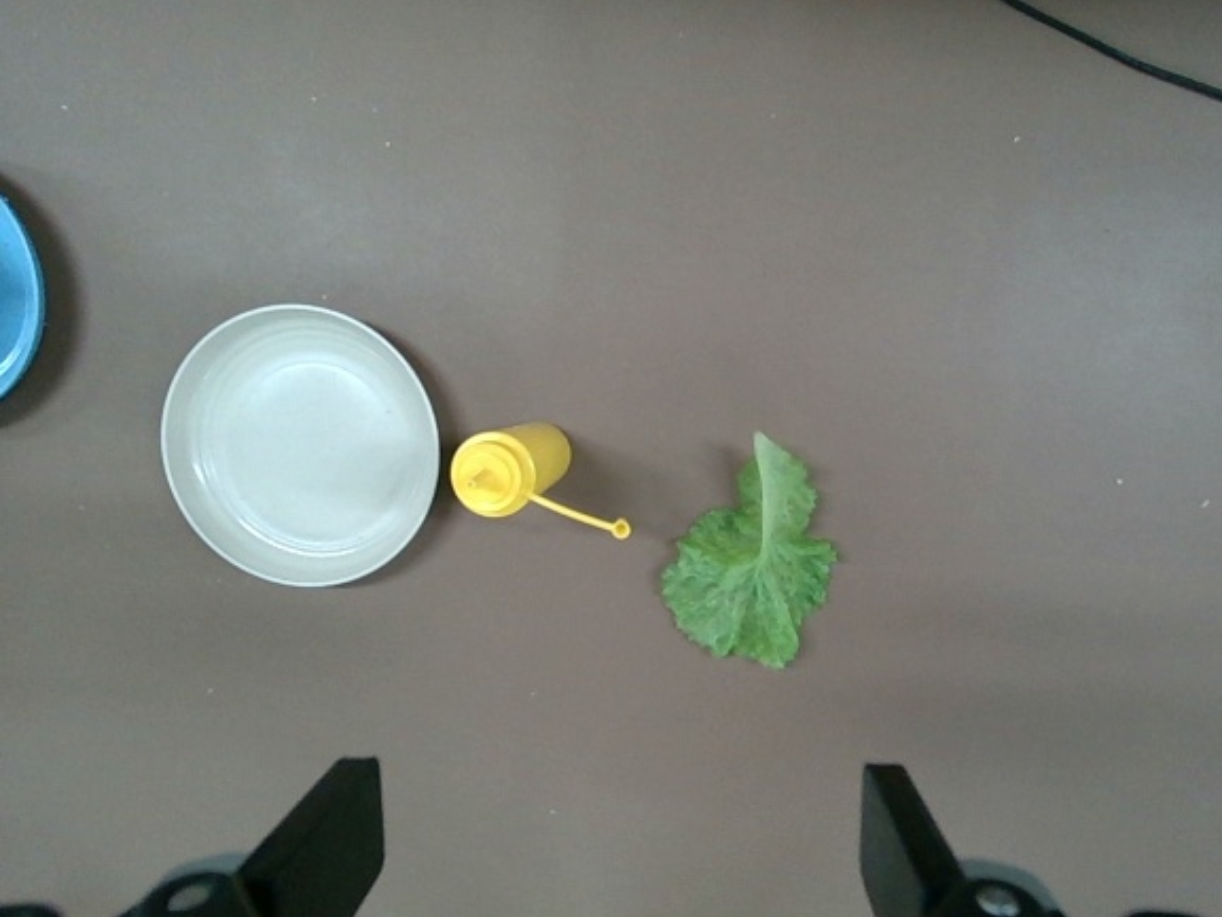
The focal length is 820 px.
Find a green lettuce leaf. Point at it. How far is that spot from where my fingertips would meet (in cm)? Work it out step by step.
Where the fingertips would meet: pixel (628, 782), depth: about 16.4 cm
Green lettuce leaf: pixel (746, 577), depth: about 57.9 cm
Forward = object depth - fingertip depth = 57.9 - 16.4 = 41.5 cm
Right of the fingertips: about 5.6 cm
Down from the fingertips: about 0.6 cm
Total distance = sqrt(forward^2 + right^2 + down^2) = sqrt(41.5^2 + 5.6^2 + 0.6^2) = 41.9 cm
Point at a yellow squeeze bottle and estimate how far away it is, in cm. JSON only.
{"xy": [505, 469], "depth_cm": 44.3}
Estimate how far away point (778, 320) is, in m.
0.575
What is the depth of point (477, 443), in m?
0.447
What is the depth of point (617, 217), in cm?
56.8
